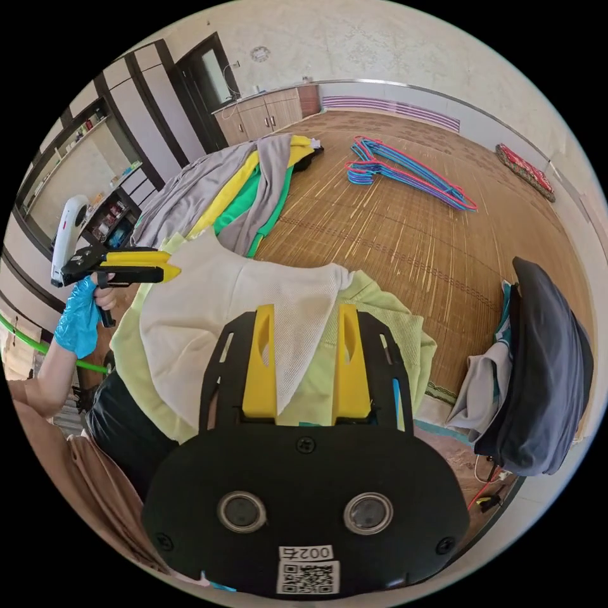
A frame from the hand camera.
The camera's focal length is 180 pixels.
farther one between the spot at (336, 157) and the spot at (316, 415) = The spot at (336, 157)
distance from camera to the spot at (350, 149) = 53.7 centimeters
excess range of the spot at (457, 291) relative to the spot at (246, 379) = 18.0 centimeters
